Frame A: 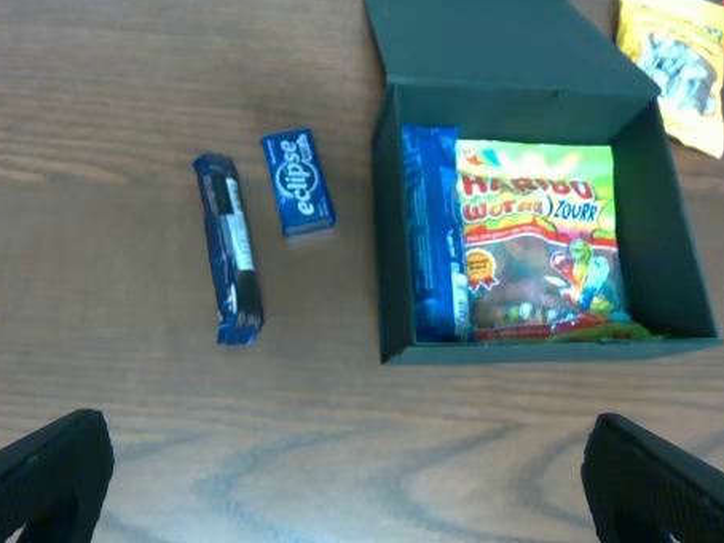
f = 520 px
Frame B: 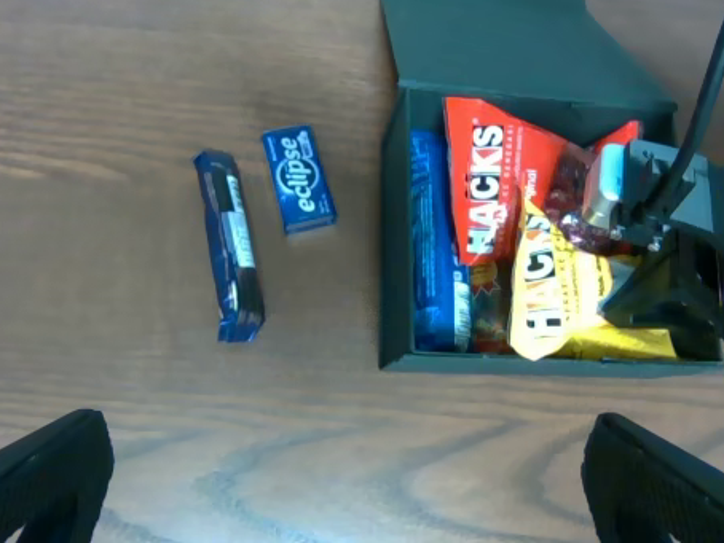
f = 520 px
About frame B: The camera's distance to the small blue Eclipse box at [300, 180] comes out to 0.378 meters.
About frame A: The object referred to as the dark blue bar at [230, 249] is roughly 0.141 meters long.
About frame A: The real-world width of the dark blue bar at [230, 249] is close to 0.028 meters.
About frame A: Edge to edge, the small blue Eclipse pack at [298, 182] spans 0.037 meters.
